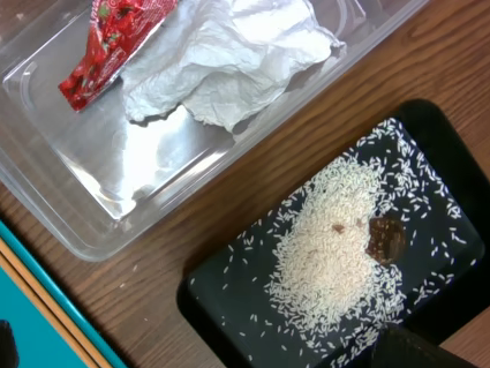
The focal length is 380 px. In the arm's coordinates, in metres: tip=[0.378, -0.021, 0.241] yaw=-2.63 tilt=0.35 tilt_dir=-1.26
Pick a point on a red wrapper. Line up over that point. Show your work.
Red wrapper: at (125, 19)
Spot straight below the gripper: (174, 221)
Error right in the image ~ -0.039 m
Error up in the image ~ 0.161 m
Image right, in the arm's axes = (cos(yaw), sin(yaw)) = (cos(-2.63), sin(-2.63)) = (-0.872, -0.490)
Image up, in the arm's axes = (-sin(yaw), cos(yaw)) = (0.490, -0.872)
Move = error right * image right + error up * image up = -0.039 * (-0.872, -0.490) + 0.161 * (0.490, -0.872) = (0.113, -0.121) m
Target = tip + move = (0.378, -0.021) + (0.113, -0.121) = (0.491, -0.142) m
Length of the move = sqrt(0.113**2 + (-0.121)**2) = 0.166 m
Already lined up (within 0.02 m)? 0.166 >= 0.02, so no
